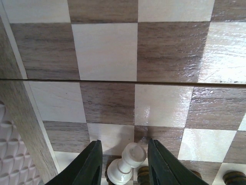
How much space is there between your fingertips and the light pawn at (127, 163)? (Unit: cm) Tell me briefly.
From the end effector fingertips to the light pawn at (127, 163) it is 0.9 centimetres.
